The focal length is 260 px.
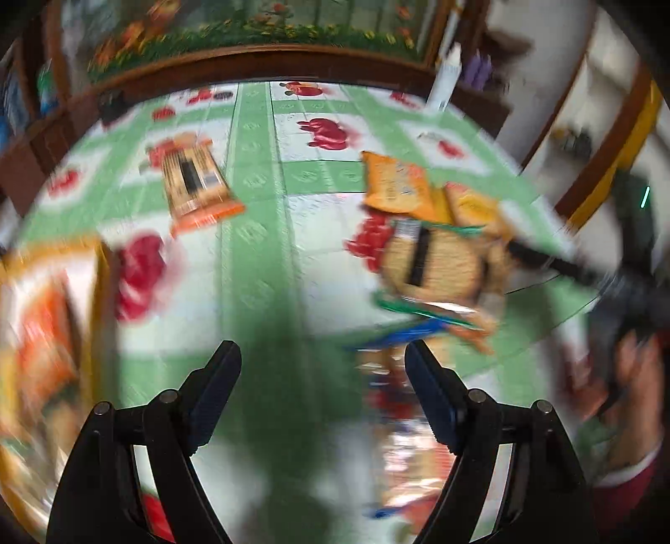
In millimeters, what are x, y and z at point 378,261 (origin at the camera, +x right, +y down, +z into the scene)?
(46, -11, 208)

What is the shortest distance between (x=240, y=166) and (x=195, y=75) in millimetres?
973

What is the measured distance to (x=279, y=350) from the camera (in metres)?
0.162

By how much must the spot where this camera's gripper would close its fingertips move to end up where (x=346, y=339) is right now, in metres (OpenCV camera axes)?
(0.017, 0.010, 0.042)

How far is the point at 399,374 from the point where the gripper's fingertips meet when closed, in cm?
7.1

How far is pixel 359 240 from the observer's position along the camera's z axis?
0.216 meters

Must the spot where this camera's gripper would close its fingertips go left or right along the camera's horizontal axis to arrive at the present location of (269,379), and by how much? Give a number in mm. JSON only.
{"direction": "left", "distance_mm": 33}

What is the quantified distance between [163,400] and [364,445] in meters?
0.125

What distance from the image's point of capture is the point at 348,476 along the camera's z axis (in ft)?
0.407

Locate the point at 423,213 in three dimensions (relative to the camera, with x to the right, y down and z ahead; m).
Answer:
(0.096, -0.058, 0.227)

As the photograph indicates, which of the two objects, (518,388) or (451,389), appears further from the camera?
(518,388)

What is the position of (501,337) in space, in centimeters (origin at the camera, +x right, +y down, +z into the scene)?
(16.2, 5.7, 18.7)

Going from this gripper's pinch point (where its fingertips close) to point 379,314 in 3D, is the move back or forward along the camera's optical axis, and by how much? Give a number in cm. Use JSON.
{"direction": "forward", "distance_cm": 5.4}

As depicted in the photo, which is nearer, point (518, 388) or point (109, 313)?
point (109, 313)

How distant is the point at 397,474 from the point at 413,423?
38 mm

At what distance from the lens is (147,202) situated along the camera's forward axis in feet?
0.699

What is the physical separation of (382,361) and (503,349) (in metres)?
0.121

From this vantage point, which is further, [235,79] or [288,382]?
[235,79]

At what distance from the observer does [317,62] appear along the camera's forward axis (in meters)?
0.846

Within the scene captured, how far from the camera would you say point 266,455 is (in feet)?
0.414

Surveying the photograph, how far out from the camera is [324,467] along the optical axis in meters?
0.126

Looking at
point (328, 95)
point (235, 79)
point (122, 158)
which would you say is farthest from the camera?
point (235, 79)

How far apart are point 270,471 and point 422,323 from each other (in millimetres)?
147

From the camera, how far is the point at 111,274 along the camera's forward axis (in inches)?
5.80

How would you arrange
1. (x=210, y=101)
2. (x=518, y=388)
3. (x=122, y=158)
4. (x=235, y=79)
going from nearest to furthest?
(x=518, y=388)
(x=122, y=158)
(x=210, y=101)
(x=235, y=79)

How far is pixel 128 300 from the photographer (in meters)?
0.160

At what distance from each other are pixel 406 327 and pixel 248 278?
12.3 centimetres
